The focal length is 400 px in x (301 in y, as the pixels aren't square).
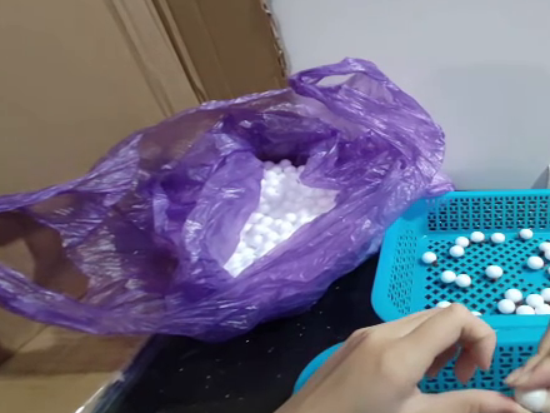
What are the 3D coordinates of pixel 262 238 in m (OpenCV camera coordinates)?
(-0.009, 0.043, 0.459)

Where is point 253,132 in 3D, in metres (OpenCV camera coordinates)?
(-0.024, -0.114, 0.506)

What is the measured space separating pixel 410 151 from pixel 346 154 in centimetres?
13.5

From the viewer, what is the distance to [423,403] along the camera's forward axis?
0.193 meters

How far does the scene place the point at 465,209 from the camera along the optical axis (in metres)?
0.414

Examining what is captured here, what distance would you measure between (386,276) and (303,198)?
0.188m

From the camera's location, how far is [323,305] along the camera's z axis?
401 millimetres

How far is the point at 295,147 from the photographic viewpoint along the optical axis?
54.0 centimetres

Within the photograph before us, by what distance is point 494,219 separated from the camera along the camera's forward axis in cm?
40.5

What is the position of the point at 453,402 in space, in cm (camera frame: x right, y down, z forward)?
(7.9, 12.0, 18.5)

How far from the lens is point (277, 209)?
492mm

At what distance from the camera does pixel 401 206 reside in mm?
319

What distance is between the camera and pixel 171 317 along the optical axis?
344mm

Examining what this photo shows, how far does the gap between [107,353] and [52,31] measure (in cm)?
37.8

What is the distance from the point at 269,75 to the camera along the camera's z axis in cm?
47.9
